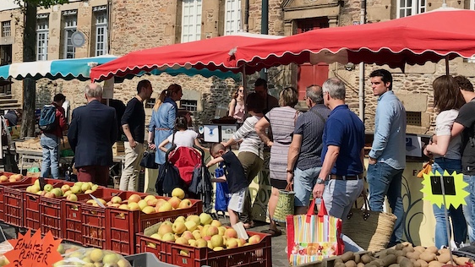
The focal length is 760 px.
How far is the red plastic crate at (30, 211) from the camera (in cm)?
647.3
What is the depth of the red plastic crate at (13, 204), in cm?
668.8
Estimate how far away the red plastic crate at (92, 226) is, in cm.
564.1
